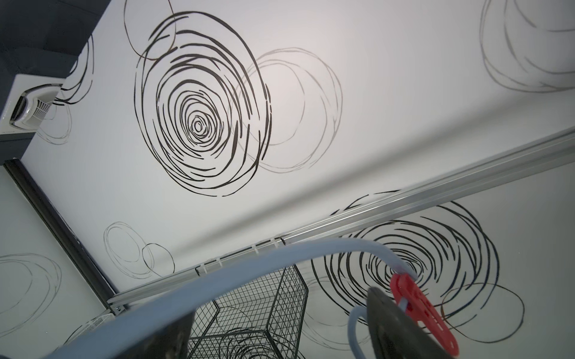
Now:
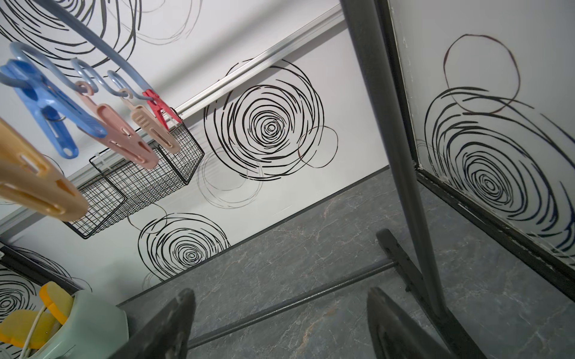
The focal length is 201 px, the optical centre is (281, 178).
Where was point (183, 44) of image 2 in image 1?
[305, 174]
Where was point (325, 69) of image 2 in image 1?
[513, 211]
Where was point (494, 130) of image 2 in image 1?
out of view
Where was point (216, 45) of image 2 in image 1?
[343, 176]
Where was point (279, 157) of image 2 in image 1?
hidden
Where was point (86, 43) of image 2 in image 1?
[215, 169]
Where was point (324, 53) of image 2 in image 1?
[515, 192]
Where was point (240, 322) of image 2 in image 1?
out of view
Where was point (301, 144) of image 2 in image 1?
[449, 300]
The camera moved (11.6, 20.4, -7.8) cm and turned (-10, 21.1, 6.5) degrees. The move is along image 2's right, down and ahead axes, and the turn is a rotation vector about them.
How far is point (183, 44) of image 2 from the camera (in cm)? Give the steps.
Same point in image 1: (305, 174)
Lens distortion: small, but non-square pixels can throw off triangulation
Estimated depth ≈ 44.0 cm
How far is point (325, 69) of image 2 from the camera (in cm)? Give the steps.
Same point in image 1: (513, 211)
Lens distortion: small, but non-square pixels can throw off triangulation
Estimated depth ≈ 50.1 cm
